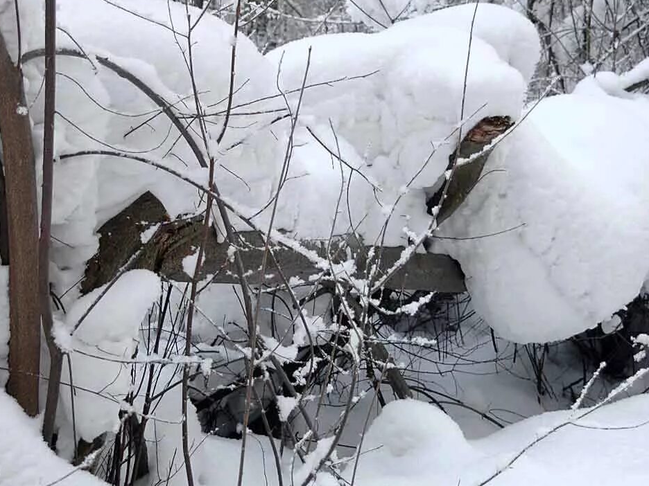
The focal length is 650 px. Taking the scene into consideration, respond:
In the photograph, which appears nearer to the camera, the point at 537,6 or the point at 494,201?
the point at 494,201

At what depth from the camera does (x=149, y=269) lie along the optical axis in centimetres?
195

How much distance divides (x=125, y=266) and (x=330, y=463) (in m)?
0.75

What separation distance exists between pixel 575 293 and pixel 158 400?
1.77 meters

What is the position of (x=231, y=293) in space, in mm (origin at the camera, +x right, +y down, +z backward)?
(-482, 266, -3397)

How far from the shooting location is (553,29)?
6.49 metres

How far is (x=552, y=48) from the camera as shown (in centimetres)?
642

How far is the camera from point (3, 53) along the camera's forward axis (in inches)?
54.3

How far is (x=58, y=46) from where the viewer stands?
1.48 m

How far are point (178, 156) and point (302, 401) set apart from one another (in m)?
0.76

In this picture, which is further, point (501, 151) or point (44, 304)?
point (501, 151)

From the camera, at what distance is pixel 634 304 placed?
3.70m

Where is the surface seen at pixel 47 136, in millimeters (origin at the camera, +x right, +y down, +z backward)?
(-576, -223, -1370)

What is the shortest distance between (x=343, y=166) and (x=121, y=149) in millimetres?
1152

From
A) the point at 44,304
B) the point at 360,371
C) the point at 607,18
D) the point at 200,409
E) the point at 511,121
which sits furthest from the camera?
the point at 607,18

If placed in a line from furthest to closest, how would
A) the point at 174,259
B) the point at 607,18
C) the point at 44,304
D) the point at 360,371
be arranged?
1. the point at 607,18
2. the point at 360,371
3. the point at 174,259
4. the point at 44,304

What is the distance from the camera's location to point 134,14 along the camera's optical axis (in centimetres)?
175

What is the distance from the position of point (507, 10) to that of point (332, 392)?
7.67ft

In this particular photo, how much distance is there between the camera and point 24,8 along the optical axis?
1.43 meters

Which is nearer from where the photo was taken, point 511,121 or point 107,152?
point 107,152

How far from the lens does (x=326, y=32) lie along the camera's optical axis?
265 inches

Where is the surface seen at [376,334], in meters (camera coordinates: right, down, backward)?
(0.27, 0.48, -3.39)

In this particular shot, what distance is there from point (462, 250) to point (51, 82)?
203 centimetres
